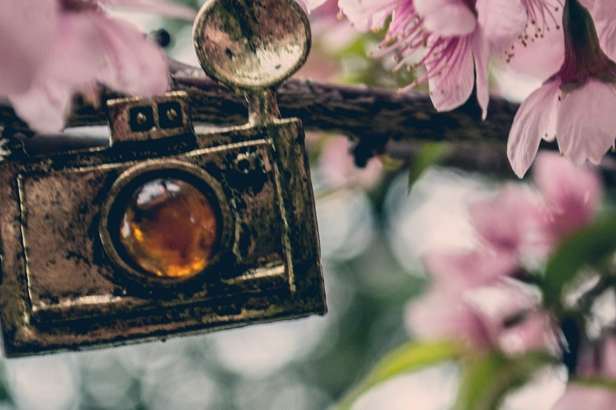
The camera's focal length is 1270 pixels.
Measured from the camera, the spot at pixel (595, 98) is 6.8in away.
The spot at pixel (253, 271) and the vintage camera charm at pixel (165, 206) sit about 0.6in from each other.
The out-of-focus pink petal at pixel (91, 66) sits 5.9in from the camera.
